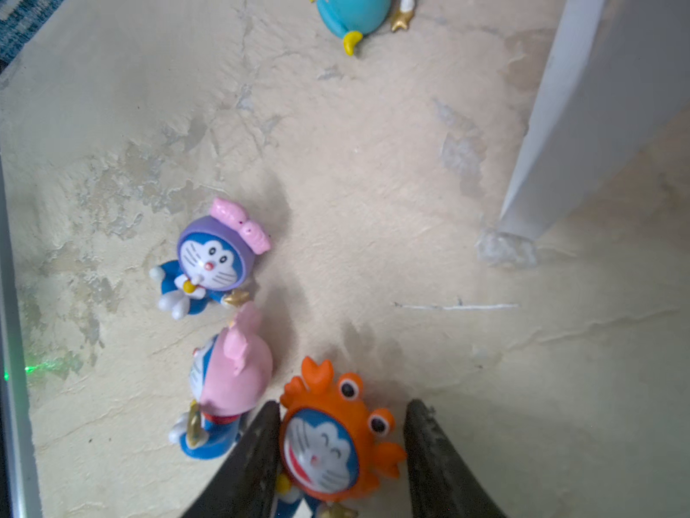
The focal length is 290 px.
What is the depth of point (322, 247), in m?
0.123
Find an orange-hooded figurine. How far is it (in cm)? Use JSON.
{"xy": [333, 456], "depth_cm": 8.0}
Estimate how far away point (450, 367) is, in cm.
9.8
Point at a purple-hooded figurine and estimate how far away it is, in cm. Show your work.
Position in the image: (221, 241)
Edges: (172, 316), (251, 221)
Span in the image = √((251 − 172)² + (316 − 221)²) = 124 px
Actual span ≈ 5.0 cm
Depth = focal length × actual span / span in the image = 290 × 5.0 / 124 = 11.7 cm
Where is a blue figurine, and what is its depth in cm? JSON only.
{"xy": [353, 18], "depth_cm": 12.3}
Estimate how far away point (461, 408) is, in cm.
9.5
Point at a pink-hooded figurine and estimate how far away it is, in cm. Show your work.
Position in the image: (233, 364)
Edges: (192, 364), (260, 398)
Span in the image = √((260 − 192)² + (398 − 364)²) = 76 px
Actual span ≈ 2.6 cm
Depth = focal length × actual span / span in the image = 290 × 2.6 / 76 = 9.9 cm
